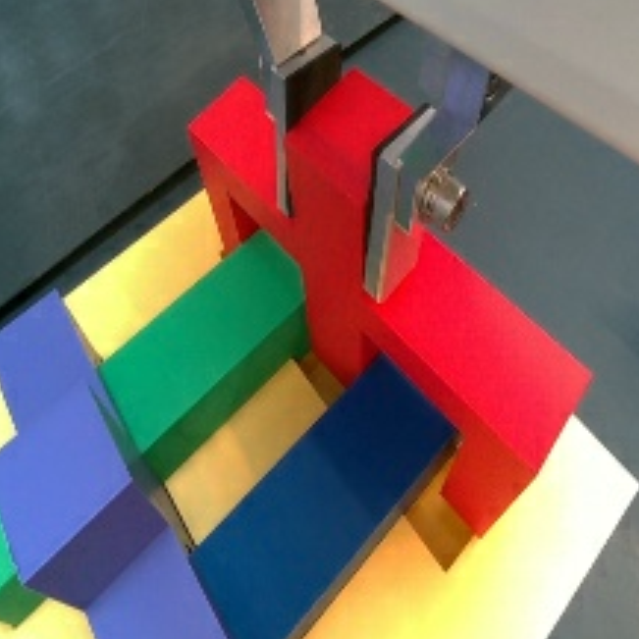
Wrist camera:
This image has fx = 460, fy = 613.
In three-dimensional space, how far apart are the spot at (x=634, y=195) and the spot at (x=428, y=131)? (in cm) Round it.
Around 30 cm.

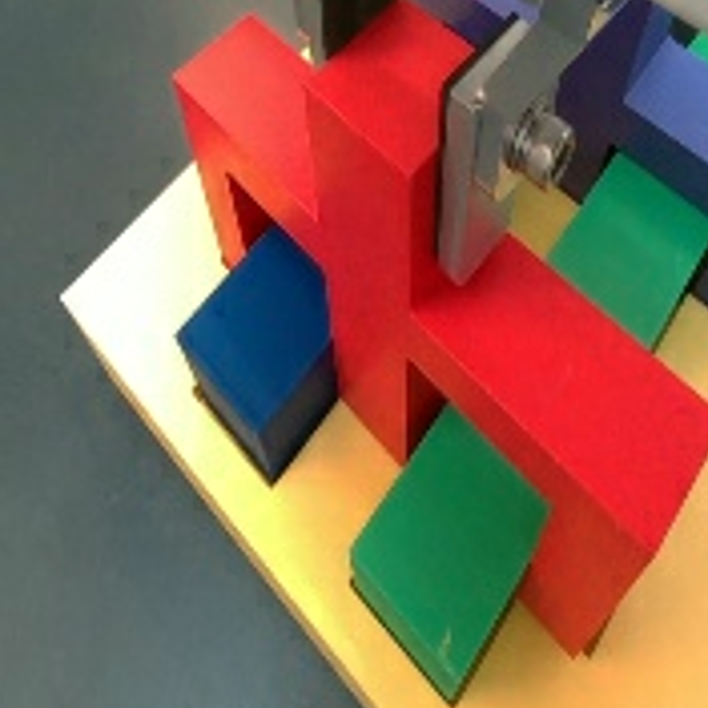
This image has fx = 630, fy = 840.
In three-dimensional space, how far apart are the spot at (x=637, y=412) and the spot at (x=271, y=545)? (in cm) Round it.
Around 11 cm.

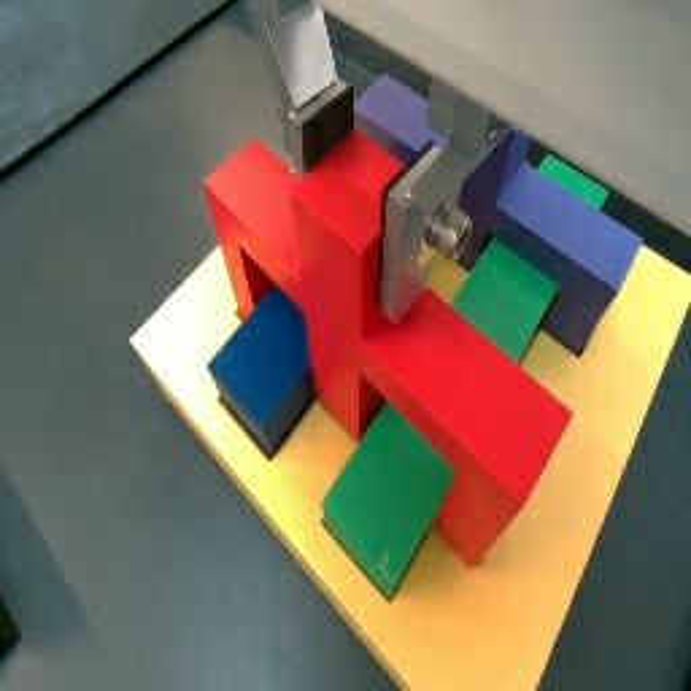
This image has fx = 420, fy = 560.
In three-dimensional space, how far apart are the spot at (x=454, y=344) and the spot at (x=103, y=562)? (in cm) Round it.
Around 22 cm.

